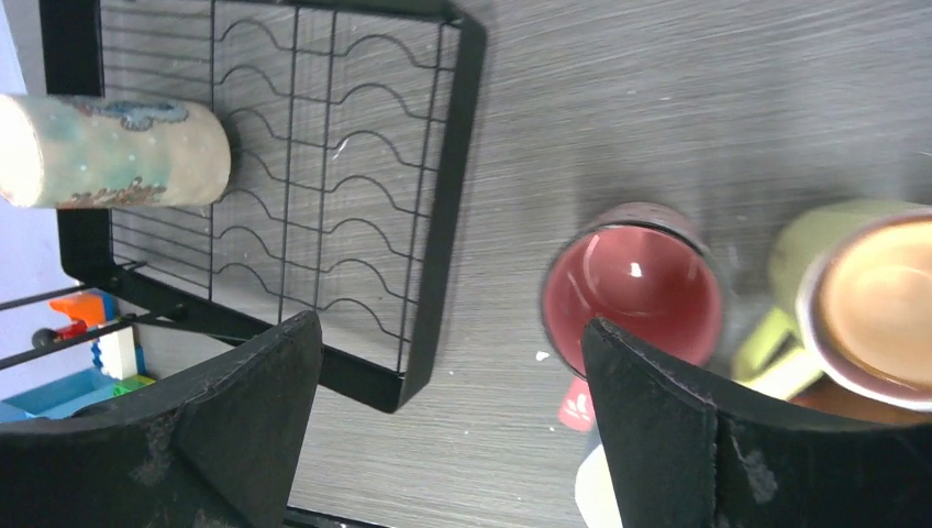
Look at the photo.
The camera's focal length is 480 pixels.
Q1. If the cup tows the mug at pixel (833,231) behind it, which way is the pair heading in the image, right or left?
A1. left

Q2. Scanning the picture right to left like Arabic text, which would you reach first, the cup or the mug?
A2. the mug

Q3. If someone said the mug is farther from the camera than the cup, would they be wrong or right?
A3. wrong

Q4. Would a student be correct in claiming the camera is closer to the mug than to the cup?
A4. yes

